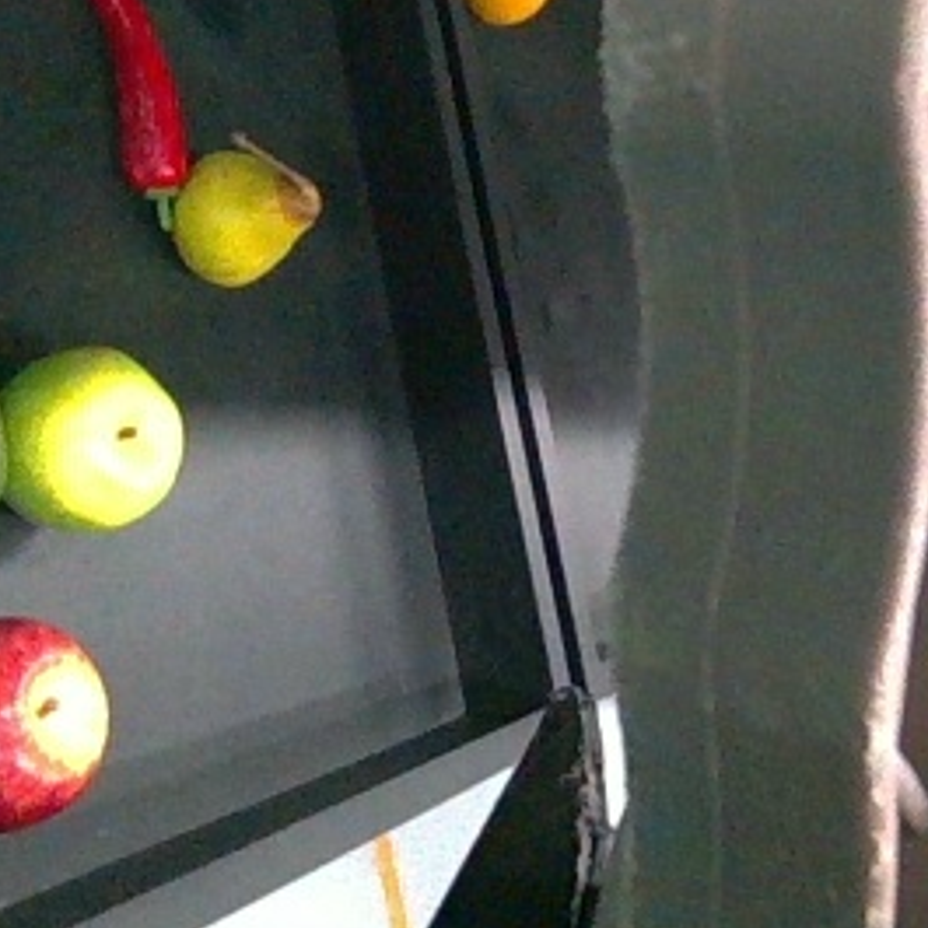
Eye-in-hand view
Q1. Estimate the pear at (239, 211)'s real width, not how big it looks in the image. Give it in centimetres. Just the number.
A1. 6.5

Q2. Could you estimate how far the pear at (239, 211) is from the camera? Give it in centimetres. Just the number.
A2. 72.8

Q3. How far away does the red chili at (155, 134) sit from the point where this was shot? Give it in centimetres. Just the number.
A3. 71.9

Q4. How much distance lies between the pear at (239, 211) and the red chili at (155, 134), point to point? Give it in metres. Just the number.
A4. 0.057

